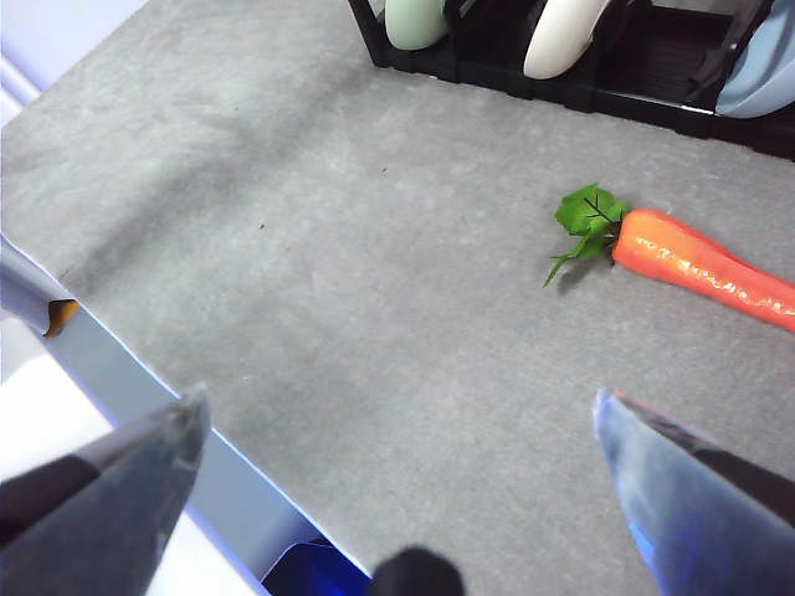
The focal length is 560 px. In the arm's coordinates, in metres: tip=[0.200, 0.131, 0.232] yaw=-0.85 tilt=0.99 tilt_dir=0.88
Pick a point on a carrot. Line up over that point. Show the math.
Carrot: pixel (652, 242)
Spot straight below the gripper: (497, 566)
Offset right in the image ~ 0.115 m
Offset up in the image ~ 0.173 m
Image right, in the arm's axes = (cos(yaw), sin(yaw)) = (cos(-0.85), sin(-0.85)) = (0.660, -0.751)
Image up, in the arm's axes = (-sin(yaw), cos(yaw)) = (0.751, 0.660)
Move = offset right * image right + offset up * image up = 0.115 * (0.660, -0.751) + 0.173 * (0.751, 0.660) = (0.206, 0.028) m
Goal = tip + move = (0.200, 0.131) + (0.206, 0.028) = (0.406, 0.159) m
Distance to move = sqrt(0.206**2 + 0.028**2) = 0.208 m
Lined up before moving (within 0.02 m)? 0.208 >= 0.02, so no
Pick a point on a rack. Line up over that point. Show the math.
Rack: pixel (655, 67)
Spot straight below the gripper: (497, 566)
Offset right in the image ~ 0.165 m
Offset up in the image ~ 0.371 m
Image right, in the arm's axes = (cos(yaw), sin(yaw)) = (cos(-0.85), sin(-0.85)) = (0.660, -0.751)
Image up, in the arm's axes = (-sin(yaw), cos(yaw)) = (0.751, 0.660)
Move = offset right * image right + offset up * image up = 0.165 * (0.660, -0.751) + 0.371 * (0.751, 0.660) = (0.388, 0.121) m
Goal = tip + move = (0.200, 0.131) + (0.388, 0.121) = (0.588, 0.252) m
Distance to move = sqrt(0.388**2 + 0.121**2) = 0.406 m
Lined up before moving (within 0.02 m)? 0.406 >= 0.02, so no
